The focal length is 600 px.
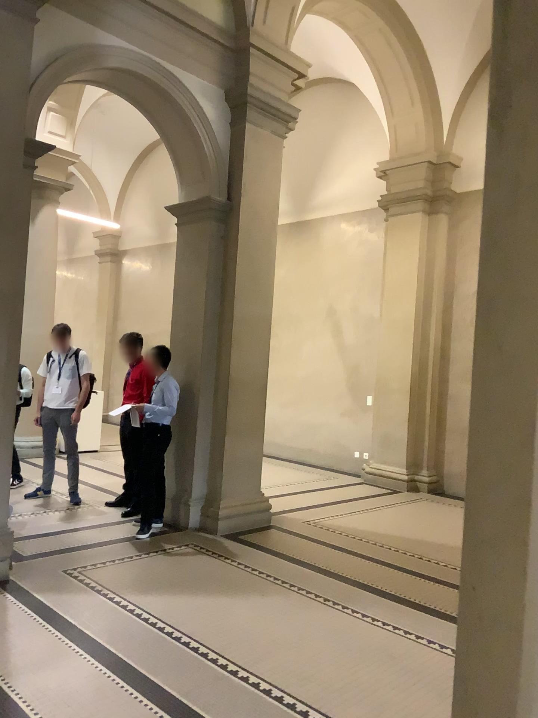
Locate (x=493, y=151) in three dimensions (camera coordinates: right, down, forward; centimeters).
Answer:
(47, -41, 124)

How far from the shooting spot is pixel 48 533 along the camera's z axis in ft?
16.4

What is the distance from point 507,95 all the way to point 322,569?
164 inches

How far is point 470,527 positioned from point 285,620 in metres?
2.87

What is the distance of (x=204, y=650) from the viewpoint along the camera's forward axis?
327cm

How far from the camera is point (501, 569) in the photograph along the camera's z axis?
1.16 m

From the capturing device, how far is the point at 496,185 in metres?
1.23

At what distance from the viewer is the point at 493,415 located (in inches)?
47.1

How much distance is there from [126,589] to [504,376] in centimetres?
355

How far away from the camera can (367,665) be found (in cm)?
324

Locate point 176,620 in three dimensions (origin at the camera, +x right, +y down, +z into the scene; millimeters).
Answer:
(-553, 1624, 3629)

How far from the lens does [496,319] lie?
1.21 metres

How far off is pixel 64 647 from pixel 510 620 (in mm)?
2806

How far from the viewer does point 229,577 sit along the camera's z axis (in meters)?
4.42

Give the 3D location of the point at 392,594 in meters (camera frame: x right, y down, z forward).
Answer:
(0.88, 1.72, 4.25)

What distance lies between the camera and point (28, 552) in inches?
180
